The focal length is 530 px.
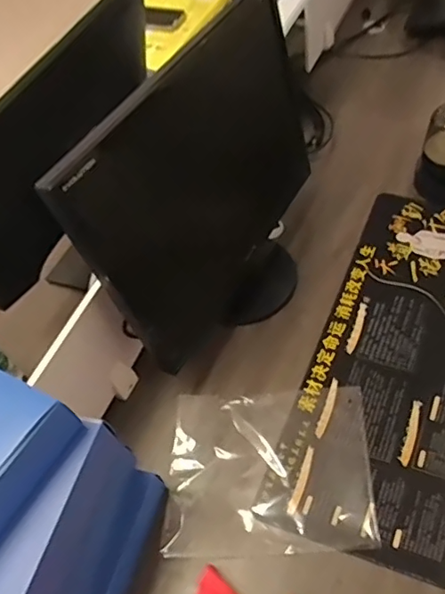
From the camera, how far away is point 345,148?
4.472 feet

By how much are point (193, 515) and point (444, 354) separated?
1.485ft

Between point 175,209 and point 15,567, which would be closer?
point 15,567

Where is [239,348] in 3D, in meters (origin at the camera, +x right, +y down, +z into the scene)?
(0.032, 0.091, 0.922)

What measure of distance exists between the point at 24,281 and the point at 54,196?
0.354 meters

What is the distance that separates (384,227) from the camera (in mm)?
996

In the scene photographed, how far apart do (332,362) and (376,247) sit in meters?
0.265

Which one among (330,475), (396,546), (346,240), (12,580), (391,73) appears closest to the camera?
(12,580)

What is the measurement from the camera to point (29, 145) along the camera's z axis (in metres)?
0.983

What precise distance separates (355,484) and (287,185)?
0.555m

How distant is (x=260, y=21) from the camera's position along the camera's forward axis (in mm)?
801

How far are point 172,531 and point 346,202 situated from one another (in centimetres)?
68.0

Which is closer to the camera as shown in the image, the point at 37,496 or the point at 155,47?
the point at 37,496

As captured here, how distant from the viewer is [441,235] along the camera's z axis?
0.957m

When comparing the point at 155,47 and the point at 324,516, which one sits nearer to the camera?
the point at 324,516

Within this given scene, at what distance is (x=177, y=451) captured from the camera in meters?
0.786

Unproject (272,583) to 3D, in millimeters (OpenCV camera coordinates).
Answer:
(65, 373, 662)

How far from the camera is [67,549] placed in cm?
65.4

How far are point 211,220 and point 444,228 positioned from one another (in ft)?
1.429

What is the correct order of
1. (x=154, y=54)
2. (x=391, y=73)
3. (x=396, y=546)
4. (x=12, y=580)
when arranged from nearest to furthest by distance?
(x=12, y=580), (x=396, y=546), (x=154, y=54), (x=391, y=73)

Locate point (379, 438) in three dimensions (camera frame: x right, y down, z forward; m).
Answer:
(0.230, 0.208, 0.742)

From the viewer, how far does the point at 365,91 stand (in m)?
1.320

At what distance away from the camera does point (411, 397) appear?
0.768 metres
